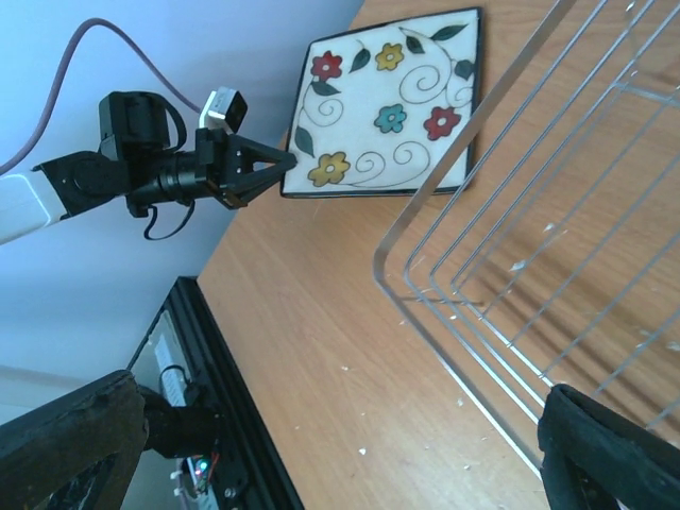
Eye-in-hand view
From the wrist camera view, how far is the yellow flower at 332,169 from the fingertips?
Options: 181.6 cm | 85.9 cm | 40.6 cm
40.6 cm
Please report the left/right offset of the floral plate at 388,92 from the gripper.
Options: right: 4.9 cm | left: 4.9 cm
right: 4.9 cm
What forward distance along the approach axis separates the fingertips from the floral plate?
Options: 44.3 cm | 87.9 cm
44.3 cm
In image space from the wrist cam, does the gripper go up or down toward the floral plate?
Options: up | down
up
